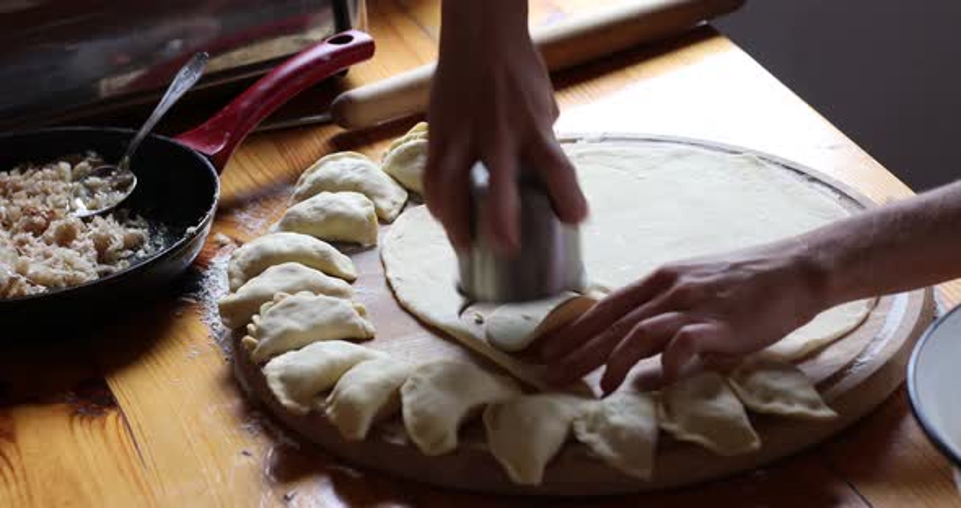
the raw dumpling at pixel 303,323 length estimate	7.5 cm
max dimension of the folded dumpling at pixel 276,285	8.2 cm
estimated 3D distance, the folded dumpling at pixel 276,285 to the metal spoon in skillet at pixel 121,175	19.5 cm
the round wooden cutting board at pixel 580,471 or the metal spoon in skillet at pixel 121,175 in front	the round wooden cutting board
